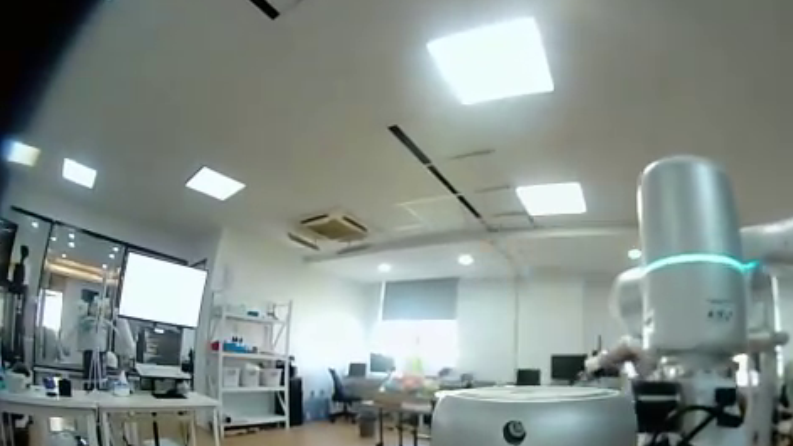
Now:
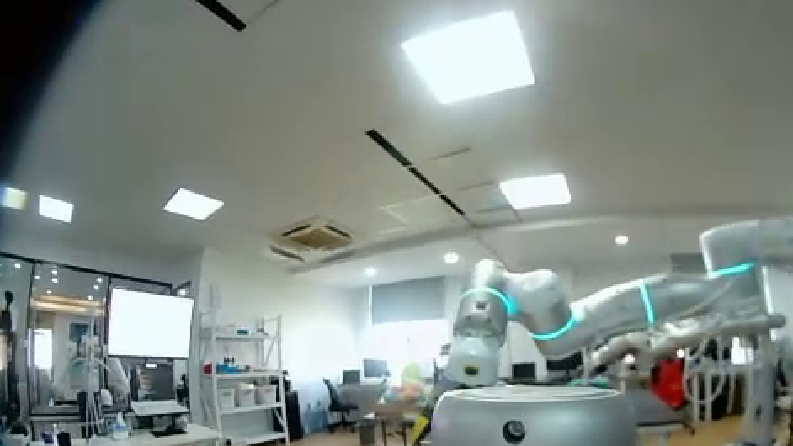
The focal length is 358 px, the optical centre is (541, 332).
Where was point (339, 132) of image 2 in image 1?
[362, 125]
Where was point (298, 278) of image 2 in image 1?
[313, 267]
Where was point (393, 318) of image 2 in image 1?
[403, 316]
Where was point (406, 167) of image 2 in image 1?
[425, 165]
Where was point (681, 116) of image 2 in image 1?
[696, 131]
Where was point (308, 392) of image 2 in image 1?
[313, 380]
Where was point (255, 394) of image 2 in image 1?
[259, 376]
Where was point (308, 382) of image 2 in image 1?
[314, 371]
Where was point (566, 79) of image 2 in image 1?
[585, 88]
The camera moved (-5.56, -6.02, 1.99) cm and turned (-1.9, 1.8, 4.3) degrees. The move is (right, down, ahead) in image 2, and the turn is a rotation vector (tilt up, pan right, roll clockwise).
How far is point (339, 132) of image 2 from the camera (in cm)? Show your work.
In image 1: (362, 125)
Lens distortion: too large to triangulate
Depth by eye ≈ 187.8 cm
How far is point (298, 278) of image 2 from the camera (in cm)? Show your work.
In image 1: (313, 267)
Lens distortion: too large to triangulate
Depth by eye ≈ 462.8 cm
